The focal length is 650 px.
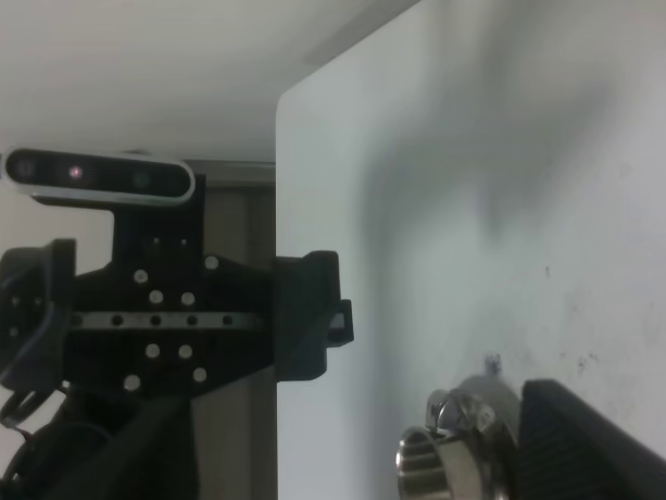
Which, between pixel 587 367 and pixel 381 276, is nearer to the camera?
pixel 587 367

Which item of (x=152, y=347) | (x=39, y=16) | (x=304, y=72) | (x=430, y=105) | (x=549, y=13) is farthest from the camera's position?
(x=304, y=72)

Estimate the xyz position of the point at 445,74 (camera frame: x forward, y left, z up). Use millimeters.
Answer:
(381, -65, 101)

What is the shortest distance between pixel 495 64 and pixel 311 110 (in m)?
0.29

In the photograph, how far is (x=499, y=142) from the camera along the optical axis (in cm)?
33.3

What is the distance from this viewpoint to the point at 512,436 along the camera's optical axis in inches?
12.53

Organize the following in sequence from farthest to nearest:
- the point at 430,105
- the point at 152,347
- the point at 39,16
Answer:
the point at 39,16, the point at 430,105, the point at 152,347

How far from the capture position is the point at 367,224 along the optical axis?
0.48 meters

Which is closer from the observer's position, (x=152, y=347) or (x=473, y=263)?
(x=152, y=347)

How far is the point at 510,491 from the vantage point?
1.007 feet

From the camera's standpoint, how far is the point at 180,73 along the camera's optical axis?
74.1cm

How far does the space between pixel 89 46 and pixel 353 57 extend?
28.1 centimetres

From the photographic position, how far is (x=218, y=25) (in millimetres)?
575

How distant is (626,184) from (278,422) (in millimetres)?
522

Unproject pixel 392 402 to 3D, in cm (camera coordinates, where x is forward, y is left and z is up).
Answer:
(44.4, -4.0, -10.3)

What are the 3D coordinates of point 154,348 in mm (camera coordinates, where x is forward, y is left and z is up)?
(241, 66, -36)

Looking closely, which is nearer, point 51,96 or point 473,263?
point 473,263

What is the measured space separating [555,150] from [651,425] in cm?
12.1

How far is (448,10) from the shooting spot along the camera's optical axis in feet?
1.24

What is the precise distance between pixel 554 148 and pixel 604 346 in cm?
8.9

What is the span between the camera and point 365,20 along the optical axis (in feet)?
1.86

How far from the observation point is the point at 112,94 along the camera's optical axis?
0.84 meters

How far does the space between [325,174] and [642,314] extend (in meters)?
0.35
